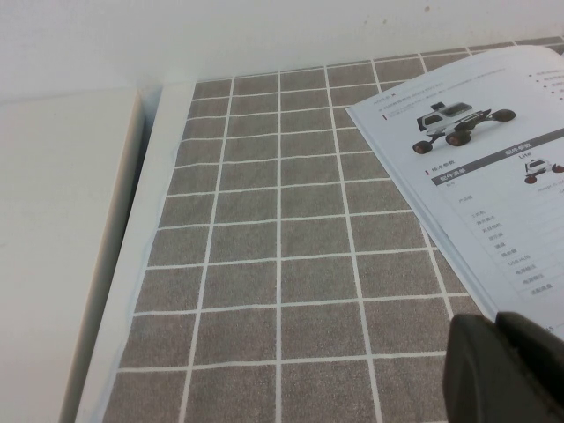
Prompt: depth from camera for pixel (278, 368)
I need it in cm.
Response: 30.1 centimetres

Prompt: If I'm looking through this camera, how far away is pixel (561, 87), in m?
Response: 0.474 metres

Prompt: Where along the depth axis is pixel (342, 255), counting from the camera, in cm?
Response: 36.4 centimetres

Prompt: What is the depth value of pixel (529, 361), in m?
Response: 0.089 metres

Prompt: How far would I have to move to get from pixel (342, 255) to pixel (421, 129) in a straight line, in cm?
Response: 16.6 centimetres

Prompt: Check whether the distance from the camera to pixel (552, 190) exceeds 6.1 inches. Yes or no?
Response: yes

